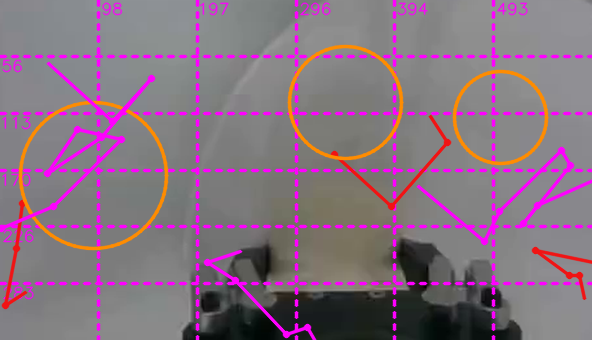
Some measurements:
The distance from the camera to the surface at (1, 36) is 22.1 cm.
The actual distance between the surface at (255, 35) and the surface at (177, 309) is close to 15.7 cm.
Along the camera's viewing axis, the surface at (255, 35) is 23.4 cm out.
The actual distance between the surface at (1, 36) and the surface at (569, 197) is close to 33.7 cm.
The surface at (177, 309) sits 23.6 cm from the camera.
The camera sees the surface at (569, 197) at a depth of 25.5 cm.
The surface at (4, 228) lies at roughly 22.5 cm from the camera.
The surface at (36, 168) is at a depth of 22.5 cm.
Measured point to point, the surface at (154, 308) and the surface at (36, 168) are 9.6 cm apart.
